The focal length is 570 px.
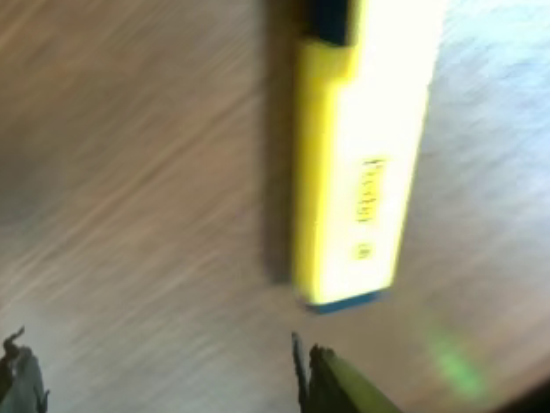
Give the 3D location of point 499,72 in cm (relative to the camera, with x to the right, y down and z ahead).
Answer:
(5.3, -3.3, 14.7)

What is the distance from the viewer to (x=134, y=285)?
0.486 feet

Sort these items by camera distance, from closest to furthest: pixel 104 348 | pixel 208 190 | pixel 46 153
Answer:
pixel 46 153 < pixel 208 190 < pixel 104 348

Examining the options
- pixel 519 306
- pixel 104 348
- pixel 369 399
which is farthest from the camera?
pixel 519 306

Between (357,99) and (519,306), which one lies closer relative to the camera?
(357,99)

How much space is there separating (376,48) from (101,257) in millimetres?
80

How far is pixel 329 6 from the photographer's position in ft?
0.334

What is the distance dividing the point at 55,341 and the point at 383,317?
10.7 cm

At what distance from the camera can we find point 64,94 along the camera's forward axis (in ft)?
0.349

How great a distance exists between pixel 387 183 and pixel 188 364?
0.087 meters

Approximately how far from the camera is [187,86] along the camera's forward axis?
116 mm

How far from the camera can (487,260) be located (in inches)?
7.93

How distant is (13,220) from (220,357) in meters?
0.087

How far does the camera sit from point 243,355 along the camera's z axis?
0.615 feet

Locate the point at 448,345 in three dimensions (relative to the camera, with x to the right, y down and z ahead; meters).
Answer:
(0.063, 0.051, 0.230)

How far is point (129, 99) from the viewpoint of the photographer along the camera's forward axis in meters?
0.113

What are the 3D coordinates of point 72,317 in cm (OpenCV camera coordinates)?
(-5.4, 3.0, 14.8)

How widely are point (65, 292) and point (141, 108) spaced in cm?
5.6

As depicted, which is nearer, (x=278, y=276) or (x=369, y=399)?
(x=369, y=399)

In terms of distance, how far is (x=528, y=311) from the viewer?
9.23 inches

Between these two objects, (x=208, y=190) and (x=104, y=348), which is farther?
(x=104, y=348)

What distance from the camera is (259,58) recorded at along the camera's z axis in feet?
0.388

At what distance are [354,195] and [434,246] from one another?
0.061 metres
